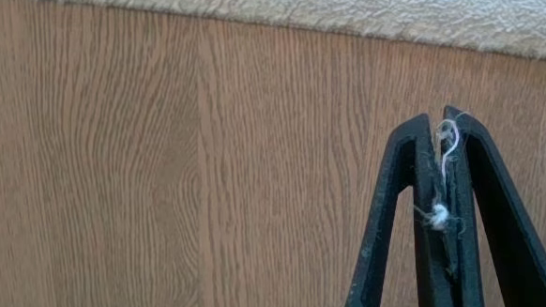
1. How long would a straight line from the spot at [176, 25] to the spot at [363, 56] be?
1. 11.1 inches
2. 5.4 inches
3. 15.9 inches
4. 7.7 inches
2
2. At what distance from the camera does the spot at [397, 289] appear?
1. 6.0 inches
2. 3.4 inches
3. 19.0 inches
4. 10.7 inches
3
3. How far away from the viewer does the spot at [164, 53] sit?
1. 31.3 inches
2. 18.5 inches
2
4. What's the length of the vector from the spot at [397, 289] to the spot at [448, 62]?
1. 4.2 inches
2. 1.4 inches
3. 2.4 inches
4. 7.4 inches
4
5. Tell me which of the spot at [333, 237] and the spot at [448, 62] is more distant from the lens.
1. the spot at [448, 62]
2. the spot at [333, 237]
2
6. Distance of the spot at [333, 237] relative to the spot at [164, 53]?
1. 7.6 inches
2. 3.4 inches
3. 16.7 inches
1
